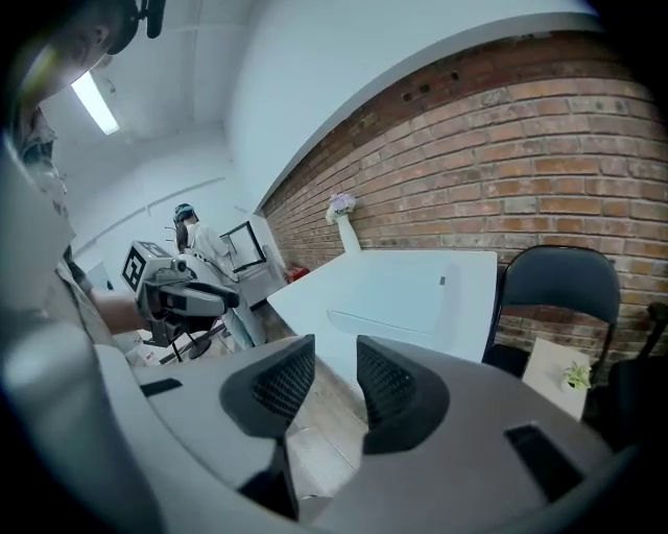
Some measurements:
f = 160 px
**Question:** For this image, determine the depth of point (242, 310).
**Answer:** The camera is 152.1 cm from point (242, 310).

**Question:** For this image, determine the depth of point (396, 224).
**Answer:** The camera is 73.5 cm from point (396, 224).

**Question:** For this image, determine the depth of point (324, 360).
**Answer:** The camera is 33.3 cm from point (324, 360).

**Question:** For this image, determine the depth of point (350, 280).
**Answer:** The camera is 67.7 cm from point (350, 280).

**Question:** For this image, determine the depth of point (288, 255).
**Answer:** The camera is 221.7 cm from point (288, 255).

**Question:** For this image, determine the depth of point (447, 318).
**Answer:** The camera is 30.7 cm from point (447, 318).

